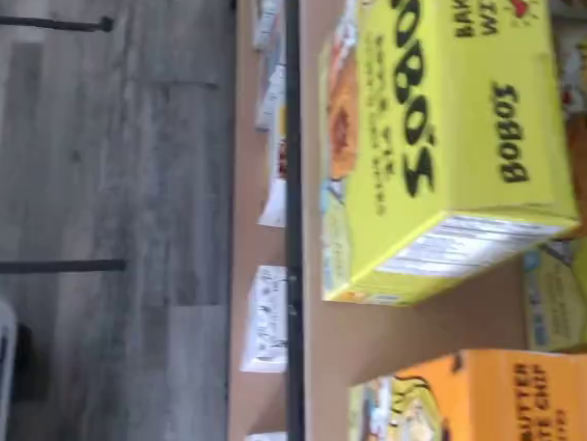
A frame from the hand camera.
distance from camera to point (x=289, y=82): 39.7 centimeters.
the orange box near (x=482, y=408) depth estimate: 17.7 centimeters.
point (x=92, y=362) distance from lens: 99.3 centimeters.
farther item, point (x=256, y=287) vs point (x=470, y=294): Point (x=256, y=287).
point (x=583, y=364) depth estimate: 18.5 centimeters.
